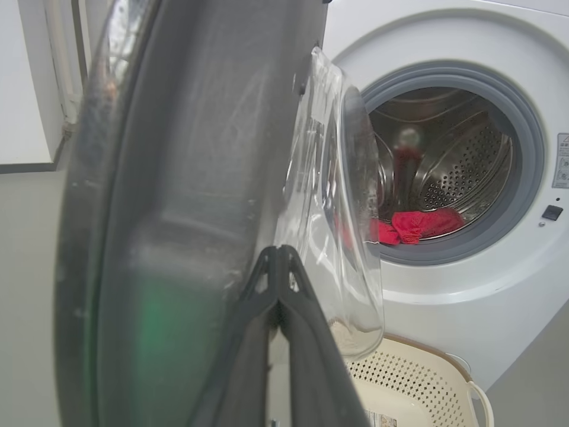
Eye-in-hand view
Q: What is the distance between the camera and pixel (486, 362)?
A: 22.5 inches or so.
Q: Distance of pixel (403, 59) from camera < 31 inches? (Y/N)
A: Y
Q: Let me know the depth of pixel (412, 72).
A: Maybe 16.0 inches.
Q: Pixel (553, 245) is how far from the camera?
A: Close to 17.9 inches.
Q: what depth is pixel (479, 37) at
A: 14.4 inches.
